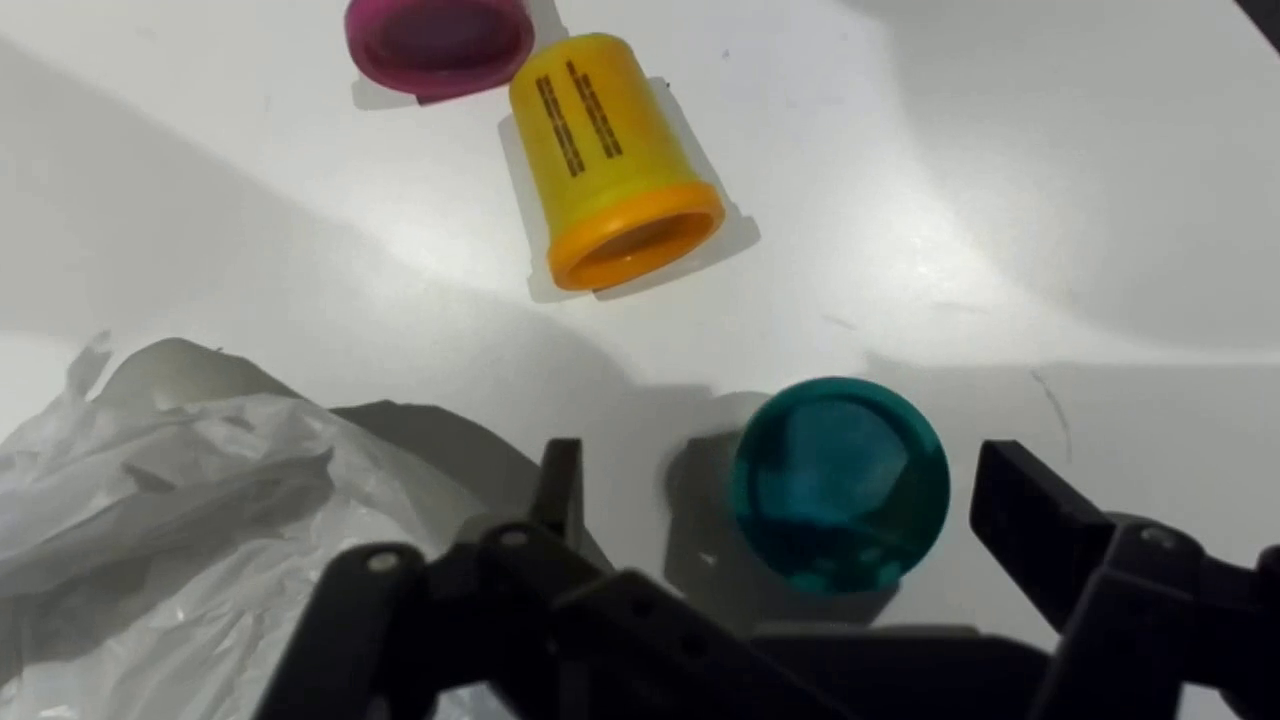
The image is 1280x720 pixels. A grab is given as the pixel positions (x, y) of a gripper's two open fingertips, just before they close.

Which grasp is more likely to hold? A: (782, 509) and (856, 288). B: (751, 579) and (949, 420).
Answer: B

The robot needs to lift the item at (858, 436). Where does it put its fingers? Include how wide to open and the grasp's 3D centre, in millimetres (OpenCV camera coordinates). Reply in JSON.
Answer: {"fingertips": [[722, 559], [921, 374]], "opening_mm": 75, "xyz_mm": [49, 29, 202]}

